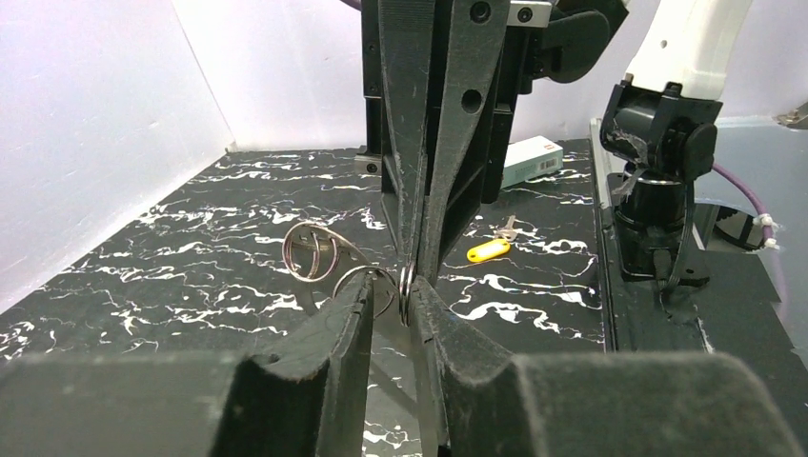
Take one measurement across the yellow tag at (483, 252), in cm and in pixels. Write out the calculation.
Physical span ~ 4.9 cm
Edge pixels: (468, 258), (509, 242)
Span in the image = sqrt((509 - 468)**2 + (258 - 242)**2) = 44 px
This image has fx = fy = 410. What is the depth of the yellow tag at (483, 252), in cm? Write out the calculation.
Depth = focal length * physical span / span in the image = 410 * 4.9 / 44 = 45.7 cm
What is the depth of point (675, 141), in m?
0.352
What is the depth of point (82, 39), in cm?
61.7
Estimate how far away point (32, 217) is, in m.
0.567
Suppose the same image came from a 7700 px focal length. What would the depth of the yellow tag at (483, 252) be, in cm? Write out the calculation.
Depth = focal length * physical span / span in the image = 7700 * 4.9 / 44 = 857.5 cm
